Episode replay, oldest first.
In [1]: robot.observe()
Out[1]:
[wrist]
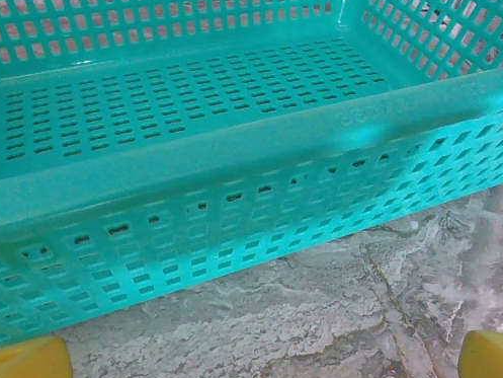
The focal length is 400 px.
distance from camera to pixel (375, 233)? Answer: Close to 19.8cm.
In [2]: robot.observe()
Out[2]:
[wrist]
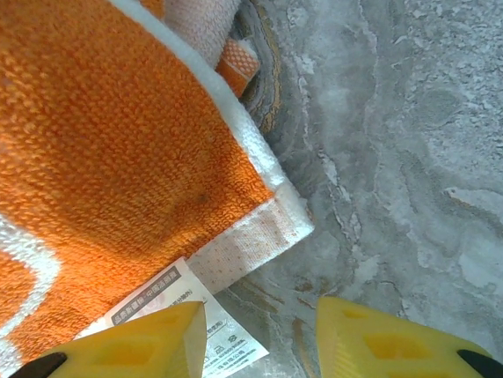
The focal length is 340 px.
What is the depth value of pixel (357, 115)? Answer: The camera is 10.3cm from pixel (357, 115).
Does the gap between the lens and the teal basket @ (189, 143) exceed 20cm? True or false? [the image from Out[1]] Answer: false
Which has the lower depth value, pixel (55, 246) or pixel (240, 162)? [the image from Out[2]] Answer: Pixel (55, 246) is closest.
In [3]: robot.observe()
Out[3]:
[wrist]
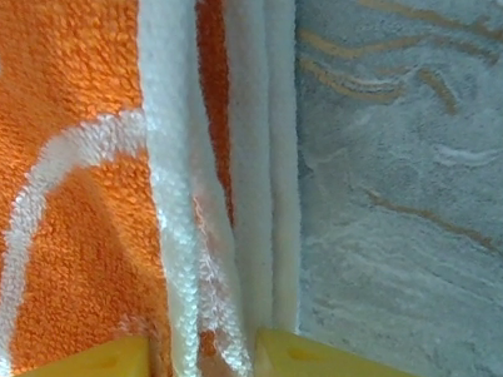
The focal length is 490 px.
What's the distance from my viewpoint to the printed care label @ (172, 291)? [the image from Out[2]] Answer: Depth: 9.9cm.
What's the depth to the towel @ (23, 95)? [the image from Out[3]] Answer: Close to 8.2cm.
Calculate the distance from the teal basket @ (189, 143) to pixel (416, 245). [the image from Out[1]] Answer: roughly 15.1cm
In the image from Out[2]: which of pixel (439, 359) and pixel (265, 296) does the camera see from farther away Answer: That would be pixel (265, 296).
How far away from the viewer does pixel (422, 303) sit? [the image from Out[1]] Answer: It's roughly 17.2cm from the lens.
